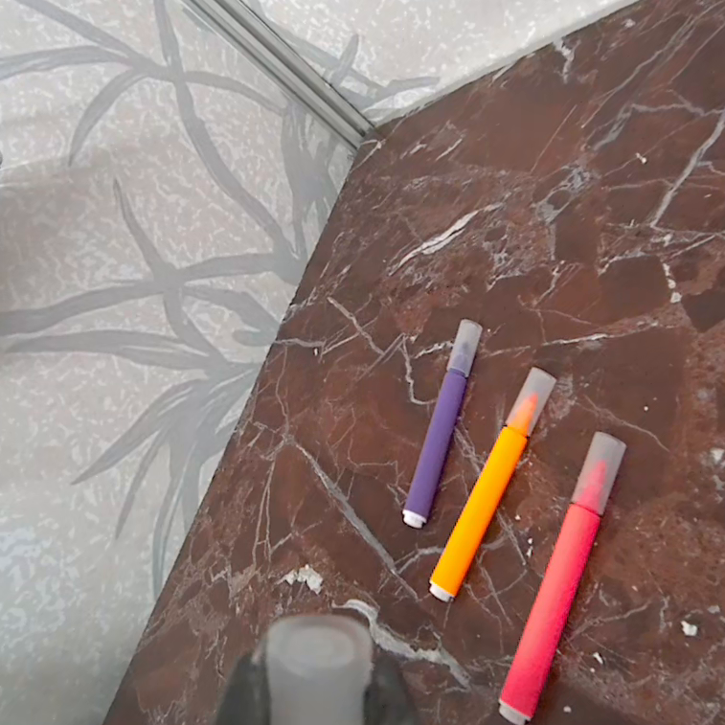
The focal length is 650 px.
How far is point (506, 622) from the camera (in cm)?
33.5
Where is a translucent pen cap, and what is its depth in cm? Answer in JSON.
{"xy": [609, 451], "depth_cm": 32.6}
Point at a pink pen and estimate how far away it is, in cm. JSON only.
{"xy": [538, 643], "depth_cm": 30.4}
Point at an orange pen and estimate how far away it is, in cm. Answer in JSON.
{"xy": [475, 519], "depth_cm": 36.8}
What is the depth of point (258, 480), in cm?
59.6
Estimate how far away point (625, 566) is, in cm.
30.1
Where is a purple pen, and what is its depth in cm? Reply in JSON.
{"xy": [437, 443], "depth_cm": 42.3}
